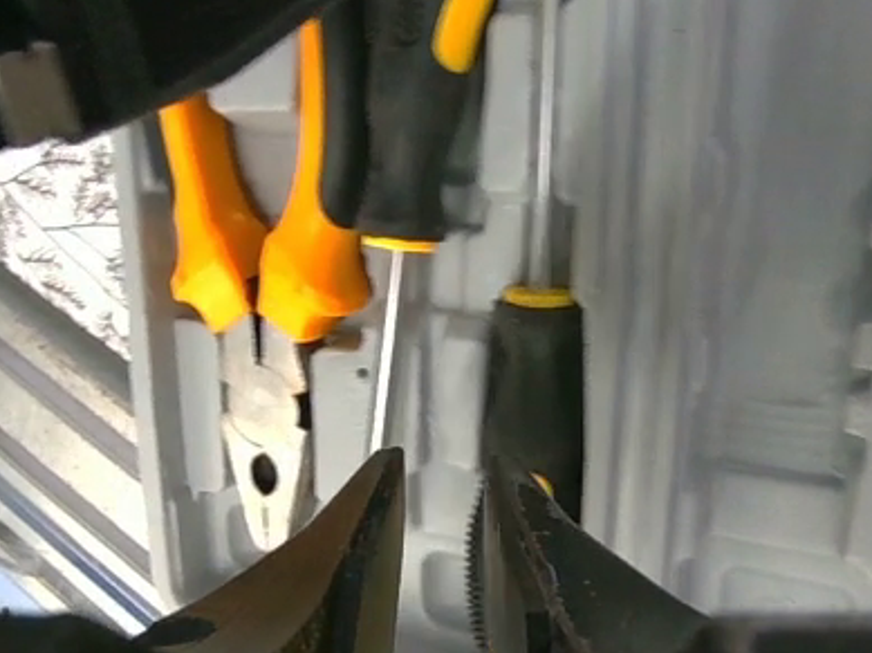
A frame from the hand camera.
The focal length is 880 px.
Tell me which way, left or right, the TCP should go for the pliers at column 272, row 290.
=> Left!
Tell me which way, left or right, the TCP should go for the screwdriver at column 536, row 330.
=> Right!
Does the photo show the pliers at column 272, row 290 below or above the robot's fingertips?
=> The pliers at column 272, row 290 appears above the robot's fingertips in the photo.
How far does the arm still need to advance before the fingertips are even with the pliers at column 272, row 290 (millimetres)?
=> 51 mm ahead.
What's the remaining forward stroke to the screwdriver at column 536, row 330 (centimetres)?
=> About 2.9 cm along the axis.
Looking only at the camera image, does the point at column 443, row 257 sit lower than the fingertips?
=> No.
